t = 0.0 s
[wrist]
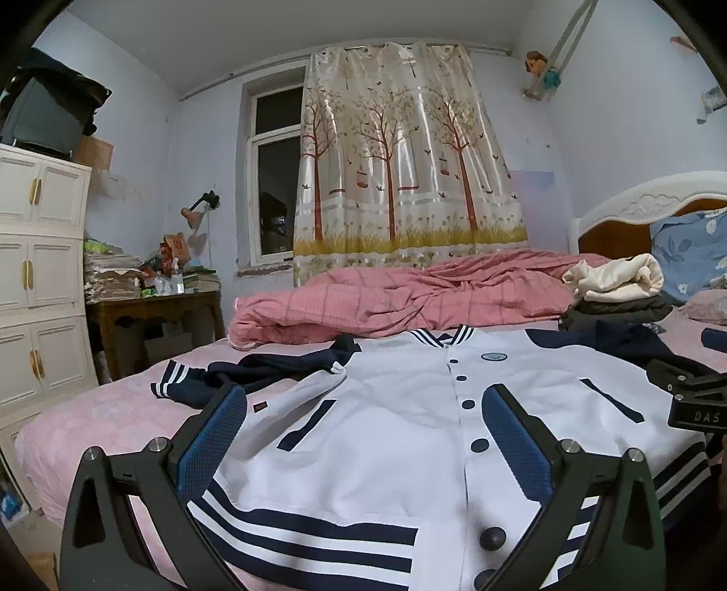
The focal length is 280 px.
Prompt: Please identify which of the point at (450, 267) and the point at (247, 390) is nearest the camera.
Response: the point at (247, 390)

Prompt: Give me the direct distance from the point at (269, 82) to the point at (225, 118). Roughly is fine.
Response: 0.5m

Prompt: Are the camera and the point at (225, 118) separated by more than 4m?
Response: no

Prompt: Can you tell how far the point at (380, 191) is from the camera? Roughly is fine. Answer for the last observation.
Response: 1.6m

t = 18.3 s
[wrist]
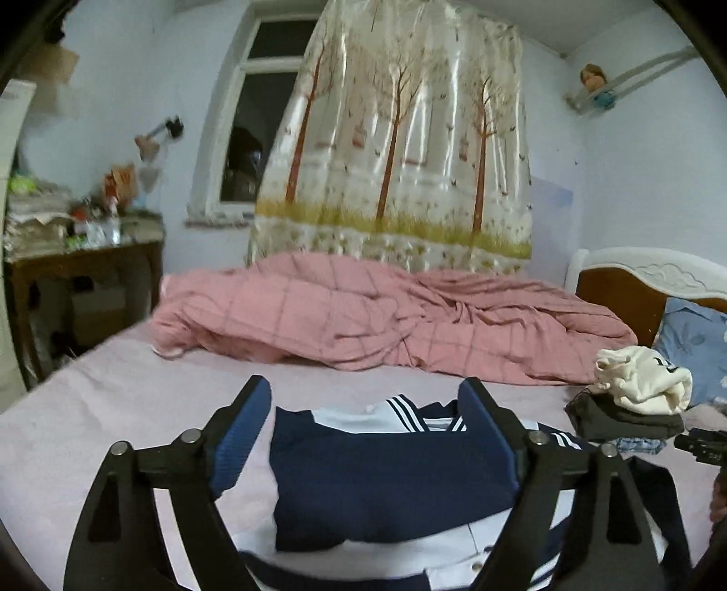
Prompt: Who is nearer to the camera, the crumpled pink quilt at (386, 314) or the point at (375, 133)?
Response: the crumpled pink quilt at (386, 314)

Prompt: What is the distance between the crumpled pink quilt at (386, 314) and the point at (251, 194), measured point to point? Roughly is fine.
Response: 1.1m

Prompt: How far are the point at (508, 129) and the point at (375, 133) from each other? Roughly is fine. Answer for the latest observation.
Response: 0.7m

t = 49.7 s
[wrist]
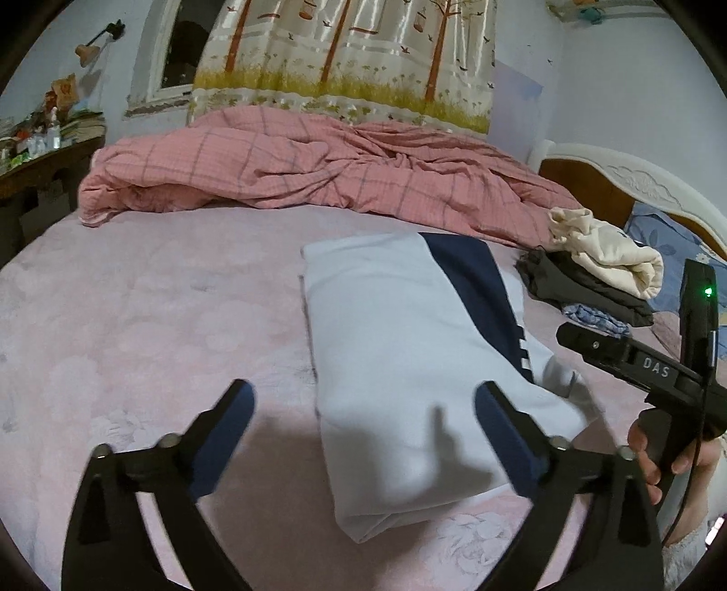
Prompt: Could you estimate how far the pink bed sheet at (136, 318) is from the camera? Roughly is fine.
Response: 0.2m

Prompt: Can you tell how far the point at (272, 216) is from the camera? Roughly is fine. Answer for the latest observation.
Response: 0.5m

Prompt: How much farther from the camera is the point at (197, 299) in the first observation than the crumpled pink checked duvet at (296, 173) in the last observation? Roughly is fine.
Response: 0.8m

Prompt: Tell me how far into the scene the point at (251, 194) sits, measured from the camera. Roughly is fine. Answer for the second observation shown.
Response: 1.4m

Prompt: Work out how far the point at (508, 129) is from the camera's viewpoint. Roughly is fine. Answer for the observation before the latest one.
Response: 1.1m

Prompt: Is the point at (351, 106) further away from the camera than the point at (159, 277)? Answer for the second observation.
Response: no

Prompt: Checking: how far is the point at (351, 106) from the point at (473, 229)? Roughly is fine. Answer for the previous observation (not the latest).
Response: 0.8m

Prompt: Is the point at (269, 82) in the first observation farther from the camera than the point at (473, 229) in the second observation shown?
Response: yes

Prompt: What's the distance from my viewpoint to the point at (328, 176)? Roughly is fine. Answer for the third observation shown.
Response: 0.6m

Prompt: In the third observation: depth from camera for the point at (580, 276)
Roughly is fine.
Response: 0.4m

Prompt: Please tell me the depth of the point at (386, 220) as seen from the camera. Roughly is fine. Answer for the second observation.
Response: 1.2m

